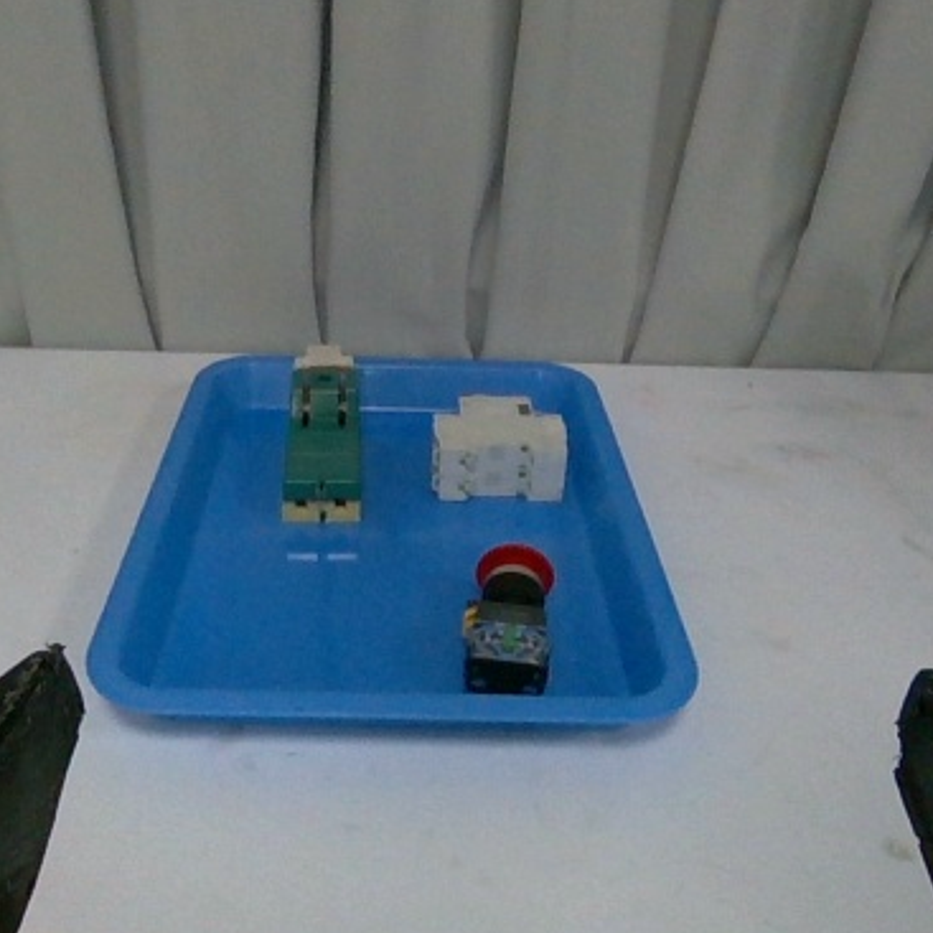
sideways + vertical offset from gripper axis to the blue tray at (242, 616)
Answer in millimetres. 77 mm to the left, then 257 mm down
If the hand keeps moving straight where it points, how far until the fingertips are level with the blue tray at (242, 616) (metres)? about 0.319 m
